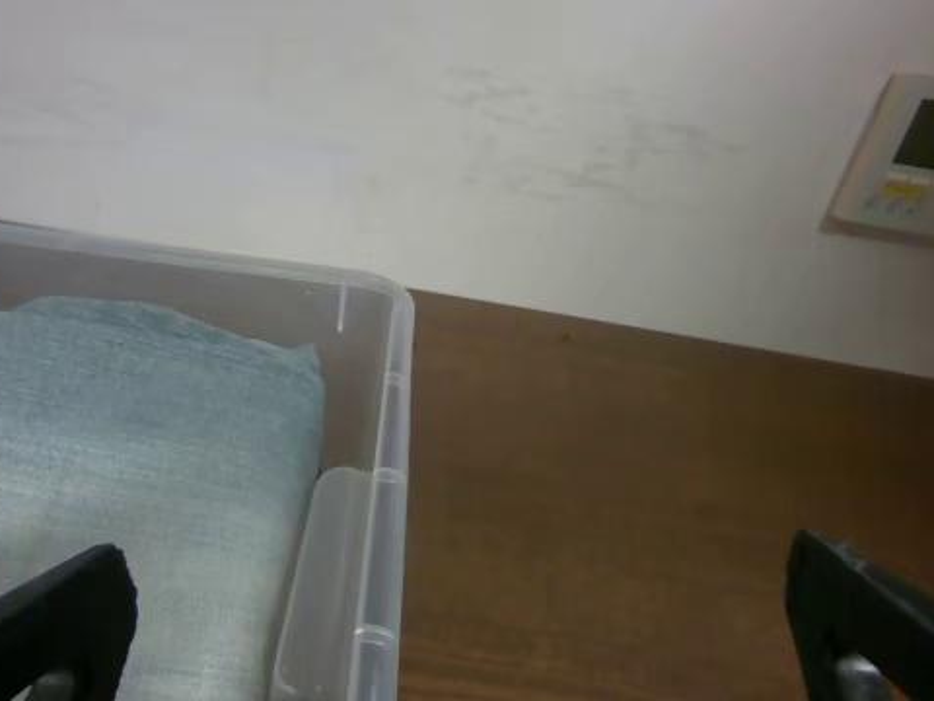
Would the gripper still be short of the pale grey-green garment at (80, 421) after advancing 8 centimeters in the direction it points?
Yes.
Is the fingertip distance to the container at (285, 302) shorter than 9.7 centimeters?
No.
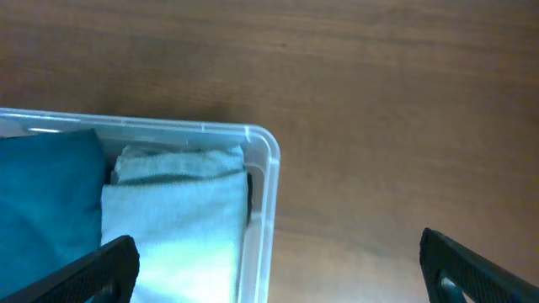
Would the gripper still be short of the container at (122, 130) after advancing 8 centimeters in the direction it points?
Yes.
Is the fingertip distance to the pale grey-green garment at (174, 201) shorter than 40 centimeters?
Yes.
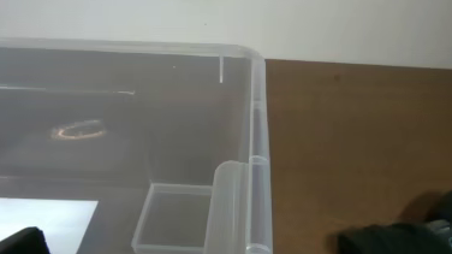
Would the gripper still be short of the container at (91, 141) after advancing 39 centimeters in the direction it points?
No.
